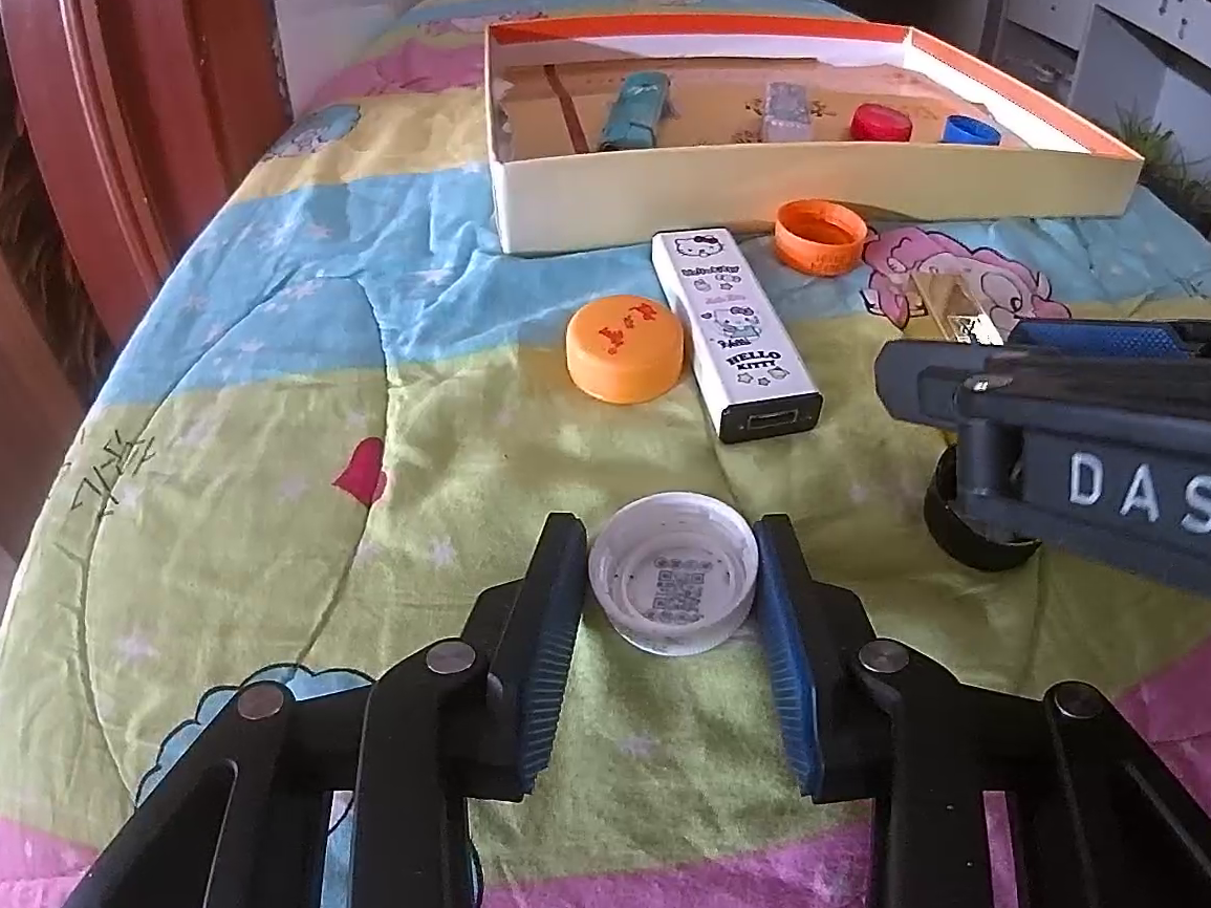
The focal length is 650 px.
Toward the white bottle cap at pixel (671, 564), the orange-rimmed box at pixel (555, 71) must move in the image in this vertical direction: down.
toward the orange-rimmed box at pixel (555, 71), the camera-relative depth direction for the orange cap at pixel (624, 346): farther
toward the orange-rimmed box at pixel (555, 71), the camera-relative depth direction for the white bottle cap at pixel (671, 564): farther
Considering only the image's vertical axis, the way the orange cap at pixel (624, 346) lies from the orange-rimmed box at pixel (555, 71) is down.
